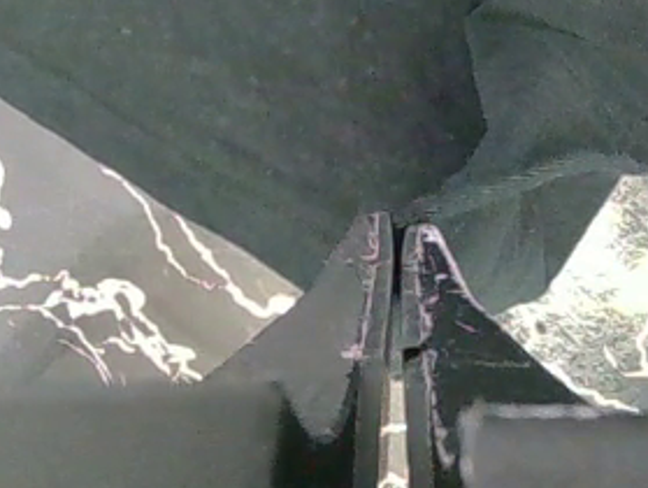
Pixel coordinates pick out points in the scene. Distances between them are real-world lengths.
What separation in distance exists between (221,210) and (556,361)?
13.2cm

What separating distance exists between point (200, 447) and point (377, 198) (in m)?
0.279

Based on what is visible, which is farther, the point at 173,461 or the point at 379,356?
the point at 379,356

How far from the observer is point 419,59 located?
28.7 cm

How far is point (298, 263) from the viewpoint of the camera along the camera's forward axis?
1.083ft

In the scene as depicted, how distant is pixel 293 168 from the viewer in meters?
0.314

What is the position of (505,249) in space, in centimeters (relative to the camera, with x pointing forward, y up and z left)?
(27.6, -0.2, -5.6)

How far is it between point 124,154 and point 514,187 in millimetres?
144

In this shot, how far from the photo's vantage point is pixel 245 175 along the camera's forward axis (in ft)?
1.048

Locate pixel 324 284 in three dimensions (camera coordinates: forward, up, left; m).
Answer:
(0.117, -0.005, 0.000)

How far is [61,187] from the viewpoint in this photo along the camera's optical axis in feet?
1.111

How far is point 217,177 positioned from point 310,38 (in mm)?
62

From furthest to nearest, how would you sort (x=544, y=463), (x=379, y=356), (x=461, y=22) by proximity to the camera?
(x=461, y=22) → (x=379, y=356) → (x=544, y=463)

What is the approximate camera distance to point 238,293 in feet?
1.126

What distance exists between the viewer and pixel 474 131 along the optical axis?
0.962 ft

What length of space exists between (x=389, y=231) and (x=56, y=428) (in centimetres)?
10.7

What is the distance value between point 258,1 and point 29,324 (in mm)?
162

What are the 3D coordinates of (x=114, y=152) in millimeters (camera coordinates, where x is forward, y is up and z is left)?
(326, 33, 73)

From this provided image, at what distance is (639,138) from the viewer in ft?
0.842

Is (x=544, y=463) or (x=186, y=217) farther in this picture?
(x=186, y=217)

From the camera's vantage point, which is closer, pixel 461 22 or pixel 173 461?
pixel 173 461

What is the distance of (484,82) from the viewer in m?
0.263

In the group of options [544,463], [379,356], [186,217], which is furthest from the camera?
[186,217]
